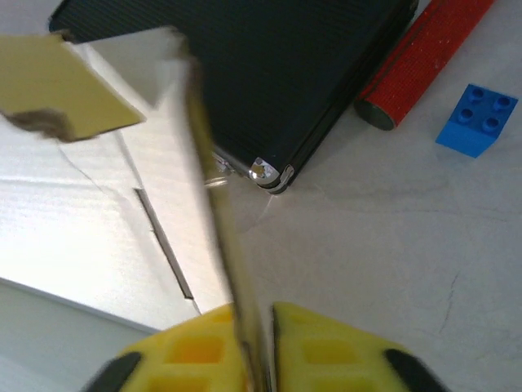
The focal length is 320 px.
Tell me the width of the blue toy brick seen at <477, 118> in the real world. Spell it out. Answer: three centimetres
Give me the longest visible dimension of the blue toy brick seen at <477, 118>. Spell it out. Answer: five centimetres
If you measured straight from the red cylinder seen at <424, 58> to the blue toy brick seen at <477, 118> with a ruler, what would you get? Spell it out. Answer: six centimetres
